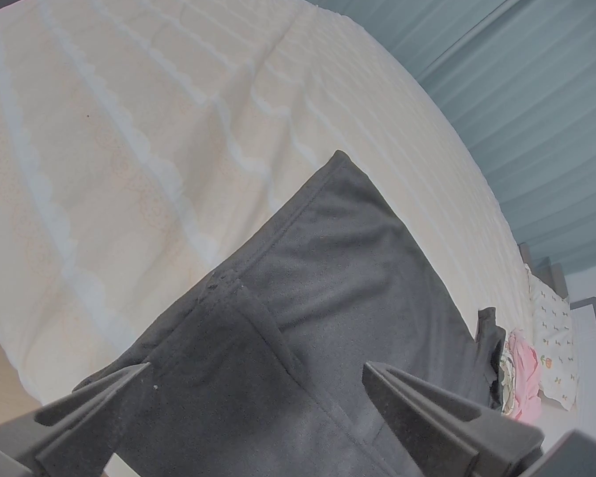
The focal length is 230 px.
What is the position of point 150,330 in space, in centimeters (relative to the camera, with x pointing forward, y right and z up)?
(10.1, -7.8, -4.9)

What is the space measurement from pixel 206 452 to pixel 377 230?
239 mm

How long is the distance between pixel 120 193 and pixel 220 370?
0.121 meters

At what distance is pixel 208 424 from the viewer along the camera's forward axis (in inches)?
3.71

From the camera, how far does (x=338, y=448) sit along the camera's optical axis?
13.2cm

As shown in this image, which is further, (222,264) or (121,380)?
(222,264)

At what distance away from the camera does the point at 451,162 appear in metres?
0.607

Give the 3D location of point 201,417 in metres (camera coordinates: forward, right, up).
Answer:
(0.094, -0.048, -0.096)

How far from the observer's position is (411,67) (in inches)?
44.36

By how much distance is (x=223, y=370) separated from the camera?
0.111m

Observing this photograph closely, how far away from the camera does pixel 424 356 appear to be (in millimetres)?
230

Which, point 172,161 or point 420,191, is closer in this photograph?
point 172,161

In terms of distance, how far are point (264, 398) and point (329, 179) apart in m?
0.197

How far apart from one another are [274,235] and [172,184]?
0.081 meters

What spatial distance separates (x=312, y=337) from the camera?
157 millimetres

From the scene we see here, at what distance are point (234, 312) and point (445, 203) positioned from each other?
468 mm

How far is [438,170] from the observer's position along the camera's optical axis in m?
0.489

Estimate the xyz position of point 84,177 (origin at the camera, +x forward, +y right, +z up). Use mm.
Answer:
(109, -137, 44)

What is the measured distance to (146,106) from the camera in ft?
0.498

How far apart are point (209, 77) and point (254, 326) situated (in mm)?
246

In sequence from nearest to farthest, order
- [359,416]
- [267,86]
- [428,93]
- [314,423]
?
[314,423] → [359,416] → [267,86] → [428,93]

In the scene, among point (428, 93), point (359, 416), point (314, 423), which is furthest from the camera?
point (428, 93)

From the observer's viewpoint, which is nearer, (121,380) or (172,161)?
(121,380)
